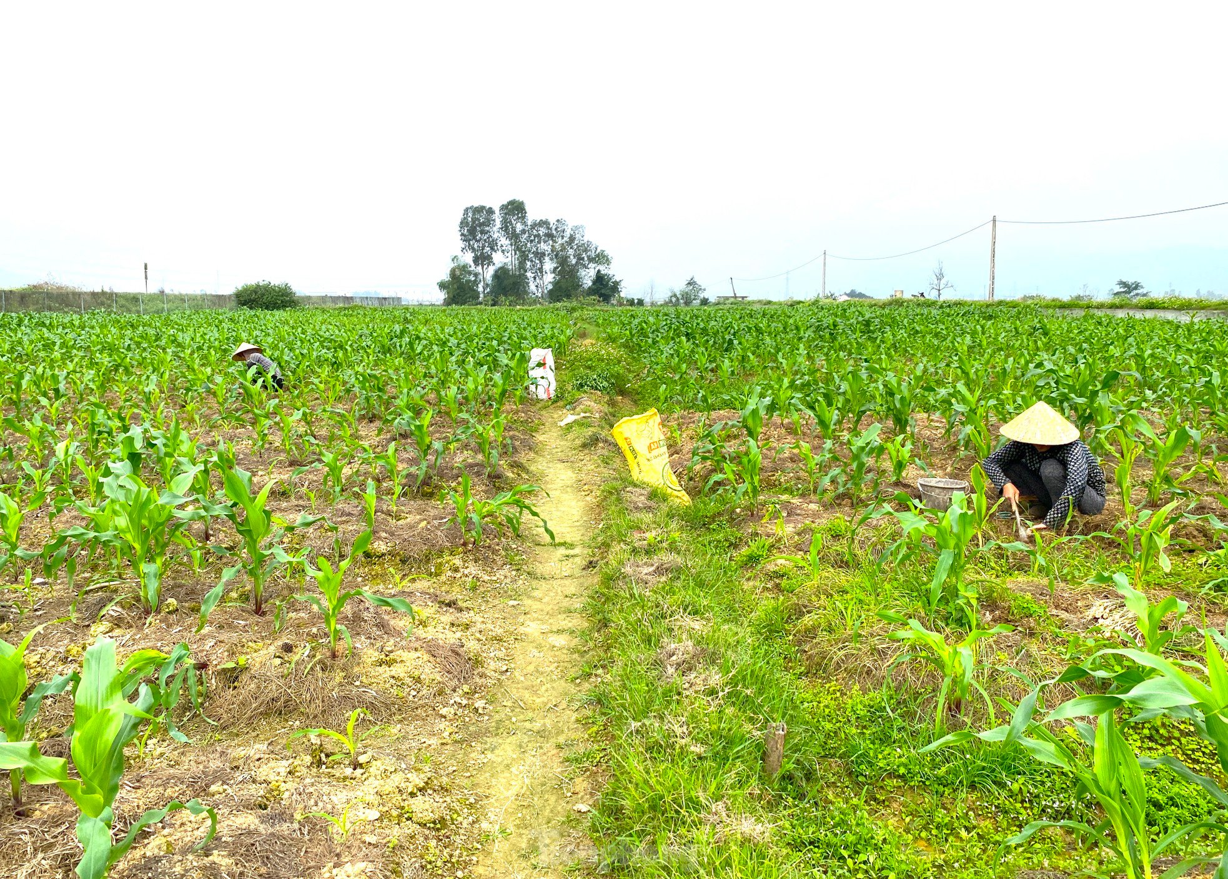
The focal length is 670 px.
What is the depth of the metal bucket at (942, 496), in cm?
476.6
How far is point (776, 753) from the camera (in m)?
2.521
